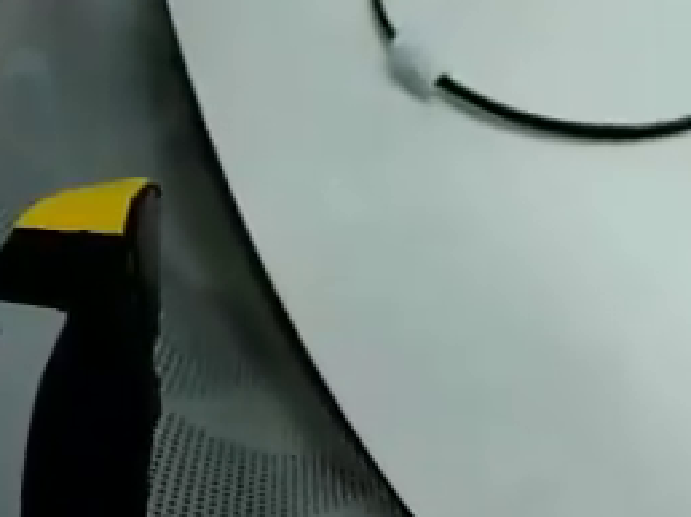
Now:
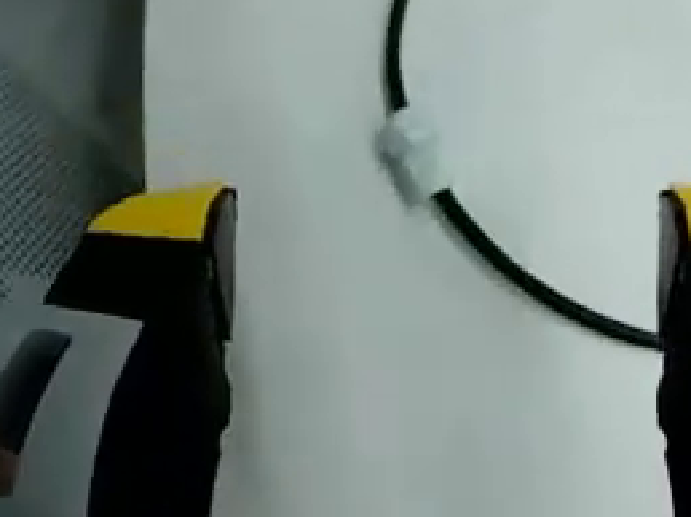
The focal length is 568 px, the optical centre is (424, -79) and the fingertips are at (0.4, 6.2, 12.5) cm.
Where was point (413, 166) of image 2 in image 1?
[417, 65]
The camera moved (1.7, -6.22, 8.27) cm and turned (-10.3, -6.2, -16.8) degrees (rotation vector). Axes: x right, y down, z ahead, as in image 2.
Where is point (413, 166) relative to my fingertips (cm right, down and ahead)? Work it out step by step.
Match in image 1: (417, 65)
Lens distortion: noticeable, but triangulation still works here
Without the rotation = (417, 65) rotated by (10.3, 6.2, 16.8) degrees = (452, -38)
Parallax in y = -38 - 166 = -204 px
Pixels from centre = -38 - (-79) = 41 px
Depth = (focal length * move down - pixels from centre * move ahead) / parallax = (568 * (-6.22) - 41 * 8.27) / (-204) = (-3532.96 - 339.07) / (-204) = -3872.03 / (-204) = 19.0 cm
Right of the camera: about -0.4 cm
Down from the camera: about 8.8 cm
From the fingertips = (right, down, depth) - fingertips = (-0.4, 8.8, 19.0) - (0.4, 6.2, 12.5) = (-0.8, 2.6, 6.5) cm
Would closing now pinch that exact spot? no
